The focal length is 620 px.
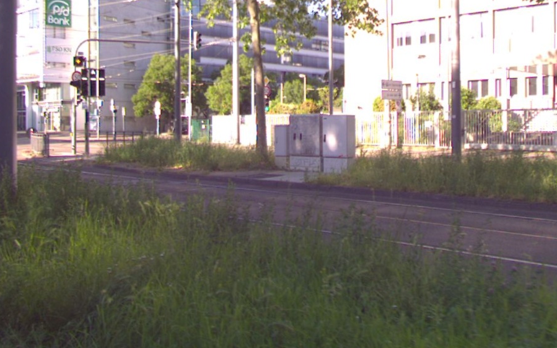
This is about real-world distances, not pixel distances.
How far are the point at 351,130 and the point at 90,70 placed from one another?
44.6ft

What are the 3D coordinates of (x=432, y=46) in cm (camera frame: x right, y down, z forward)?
(1298, -1042, 5093)

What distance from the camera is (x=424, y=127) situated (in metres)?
33.7

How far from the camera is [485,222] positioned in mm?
9237

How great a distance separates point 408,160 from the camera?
47.7ft

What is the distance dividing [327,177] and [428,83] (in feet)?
131

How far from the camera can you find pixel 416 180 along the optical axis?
12907mm

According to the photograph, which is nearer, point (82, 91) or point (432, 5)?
point (82, 91)

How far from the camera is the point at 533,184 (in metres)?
10.6

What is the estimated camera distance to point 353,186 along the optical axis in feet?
43.4

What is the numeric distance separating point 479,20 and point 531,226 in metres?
42.7

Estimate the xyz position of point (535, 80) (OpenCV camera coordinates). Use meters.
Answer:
(21.11, -7.46, 49.59)

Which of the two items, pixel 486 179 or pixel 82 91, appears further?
pixel 82 91

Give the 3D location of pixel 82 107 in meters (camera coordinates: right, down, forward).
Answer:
(-7.91, -2.66, 25.16)

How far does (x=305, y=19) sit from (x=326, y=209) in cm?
1284

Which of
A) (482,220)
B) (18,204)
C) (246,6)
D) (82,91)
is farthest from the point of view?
(82,91)

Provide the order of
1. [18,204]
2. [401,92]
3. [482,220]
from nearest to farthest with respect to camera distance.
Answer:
[18,204], [482,220], [401,92]

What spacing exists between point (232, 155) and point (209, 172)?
3139 millimetres

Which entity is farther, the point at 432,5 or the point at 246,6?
the point at 432,5

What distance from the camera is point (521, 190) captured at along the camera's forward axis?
1080cm

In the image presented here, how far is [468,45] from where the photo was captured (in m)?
48.6

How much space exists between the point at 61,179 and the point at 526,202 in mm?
7403

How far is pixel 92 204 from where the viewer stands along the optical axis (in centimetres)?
704
